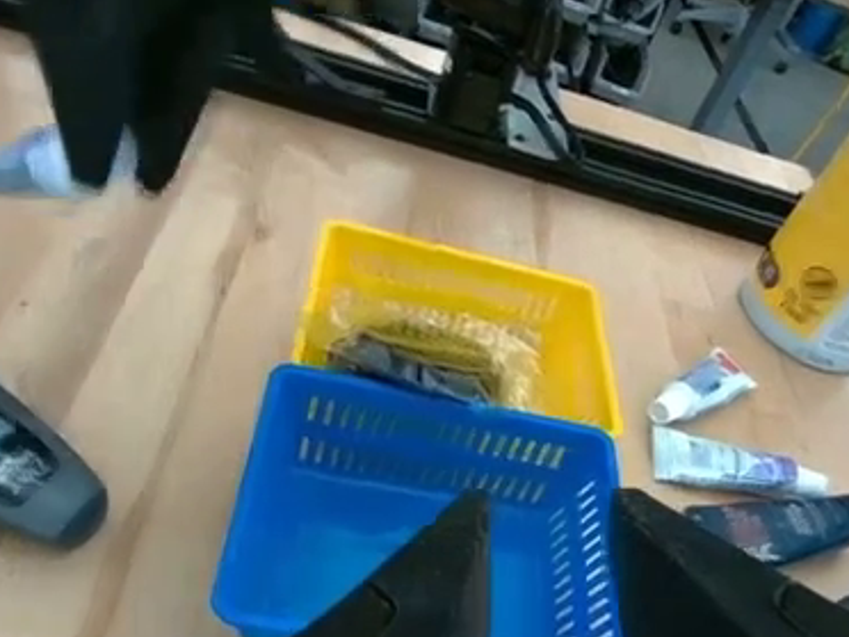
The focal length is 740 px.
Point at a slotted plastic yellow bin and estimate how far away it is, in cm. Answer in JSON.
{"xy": [398, 270], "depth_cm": 39.5}
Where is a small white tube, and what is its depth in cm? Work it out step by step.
Location: (704, 464)
Opposite edges: (654, 453), (827, 481)
Span in pixels = sqrt((827 - 654)^2 + (481 - 453)^2) = 175 px
Physical span: about 10.1 cm
Depth = focal length * physical span / span in pixels = 740 * 10.1 / 175 = 42.7 cm
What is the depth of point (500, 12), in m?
0.498
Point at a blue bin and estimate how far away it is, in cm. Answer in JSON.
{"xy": [368, 453], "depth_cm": 33.2}
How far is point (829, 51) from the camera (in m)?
3.830
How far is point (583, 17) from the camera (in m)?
2.029
